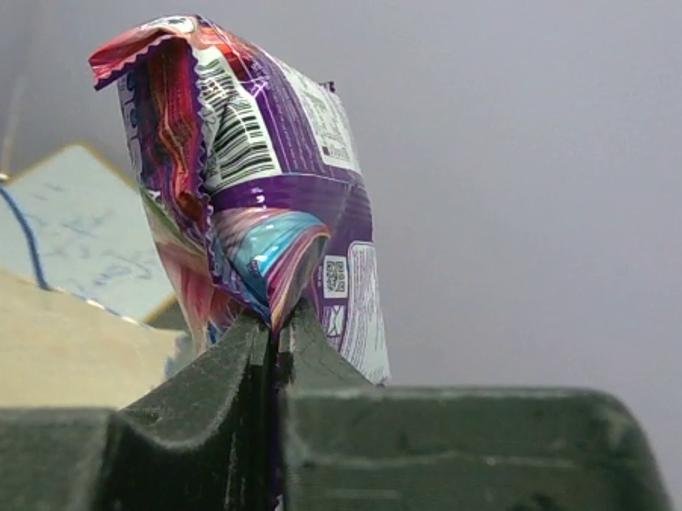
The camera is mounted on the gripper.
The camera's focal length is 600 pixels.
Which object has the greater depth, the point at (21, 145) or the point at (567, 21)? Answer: Probably the point at (21, 145).
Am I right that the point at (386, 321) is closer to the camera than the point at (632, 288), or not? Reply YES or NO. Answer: NO
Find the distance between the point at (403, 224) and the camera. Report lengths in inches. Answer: Its depth is about 28.9 inches.
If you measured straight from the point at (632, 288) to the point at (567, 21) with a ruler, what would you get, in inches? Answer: About 11.4 inches, straight-line.
